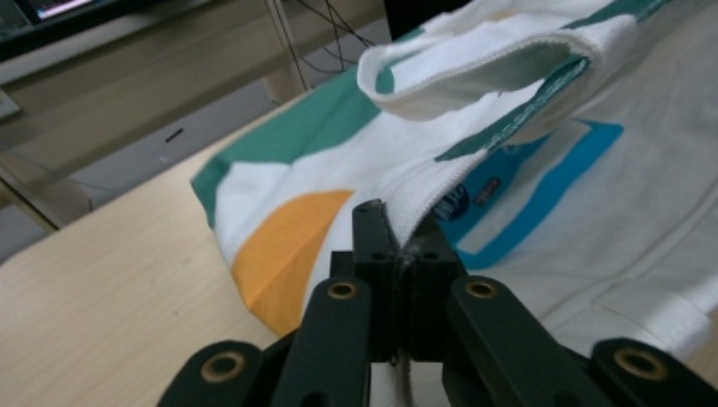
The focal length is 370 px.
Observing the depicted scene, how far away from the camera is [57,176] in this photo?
1412 millimetres

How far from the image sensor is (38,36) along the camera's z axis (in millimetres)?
927

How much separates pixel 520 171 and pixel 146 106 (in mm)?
1596

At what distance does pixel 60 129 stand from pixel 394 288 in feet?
5.604

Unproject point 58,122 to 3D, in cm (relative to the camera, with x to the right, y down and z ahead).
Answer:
(-109.2, -29.6, 133.9)

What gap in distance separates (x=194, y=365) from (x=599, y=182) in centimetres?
27.6

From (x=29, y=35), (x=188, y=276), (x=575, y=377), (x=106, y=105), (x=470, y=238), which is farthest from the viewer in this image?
(x=106, y=105)

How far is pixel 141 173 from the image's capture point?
2.056 m

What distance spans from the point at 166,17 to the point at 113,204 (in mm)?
1223

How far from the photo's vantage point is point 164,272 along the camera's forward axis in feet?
1.087

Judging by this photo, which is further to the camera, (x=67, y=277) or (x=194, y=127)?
(x=194, y=127)

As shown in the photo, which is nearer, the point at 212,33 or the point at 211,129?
the point at 212,33

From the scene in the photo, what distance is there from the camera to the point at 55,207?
1.483 meters

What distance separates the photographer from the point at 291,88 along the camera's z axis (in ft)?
6.450

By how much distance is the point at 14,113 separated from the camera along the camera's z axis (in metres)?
1.259

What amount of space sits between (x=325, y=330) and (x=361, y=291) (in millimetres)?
13

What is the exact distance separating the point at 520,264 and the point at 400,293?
0.168m

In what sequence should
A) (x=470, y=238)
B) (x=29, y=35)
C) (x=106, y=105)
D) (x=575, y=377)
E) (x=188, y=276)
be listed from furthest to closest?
(x=106, y=105) → (x=29, y=35) → (x=188, y=276) → (x=470, y=238) → (x=575, y=377)

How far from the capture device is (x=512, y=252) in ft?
0.768

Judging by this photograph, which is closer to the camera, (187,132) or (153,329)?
(153,329)

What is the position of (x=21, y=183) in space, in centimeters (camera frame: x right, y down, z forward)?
(-123.9, -7.2, 135.1)

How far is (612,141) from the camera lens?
273mm

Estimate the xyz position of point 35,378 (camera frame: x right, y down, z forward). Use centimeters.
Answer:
(-24.1, 13.0, 27.5)
